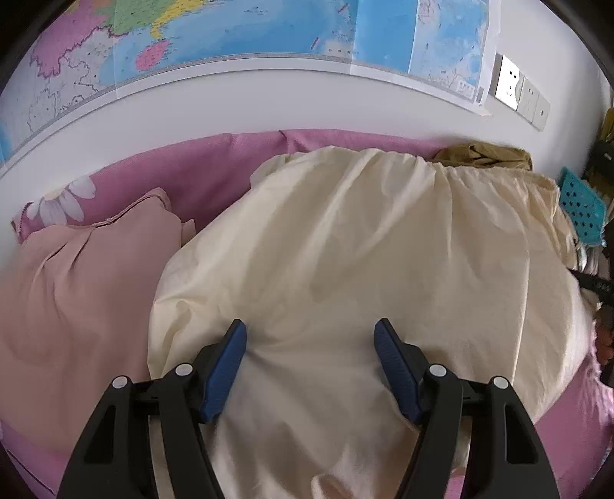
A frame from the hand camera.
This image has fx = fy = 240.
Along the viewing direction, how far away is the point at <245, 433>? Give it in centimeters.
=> Somewhere near 7.3 cm.
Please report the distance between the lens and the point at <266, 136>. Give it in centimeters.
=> Close to 21.3 cm.
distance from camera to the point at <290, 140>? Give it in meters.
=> Around 0.217 m.
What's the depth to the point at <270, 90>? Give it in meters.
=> The depth is 0.184 m.
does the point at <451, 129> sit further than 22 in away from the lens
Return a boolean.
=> False
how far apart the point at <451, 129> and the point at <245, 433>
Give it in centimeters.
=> Around 39.4 cm.
